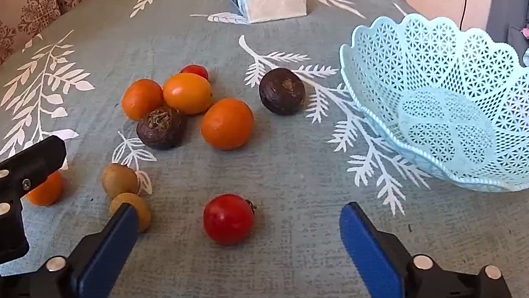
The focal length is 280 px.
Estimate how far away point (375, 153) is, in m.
0.191
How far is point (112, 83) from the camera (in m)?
0.298
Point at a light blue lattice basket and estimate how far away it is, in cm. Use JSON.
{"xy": [451, 97], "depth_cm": 21.2}
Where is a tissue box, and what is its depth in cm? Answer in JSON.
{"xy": [258, 2], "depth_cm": 34.9}
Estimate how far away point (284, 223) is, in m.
0.160
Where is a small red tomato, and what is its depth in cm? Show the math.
Position in the image: (228, 215)
Edges: (203, 216), (253, 221)
Apparent span = √((253 − 203)² + (221 − 216)²) = 50 px
Actual span ≈ 2.8 cm
Depth = focal length × actual span ÷ apparent span = 280 × 2.8 ÷ 50 = 15.7 cm
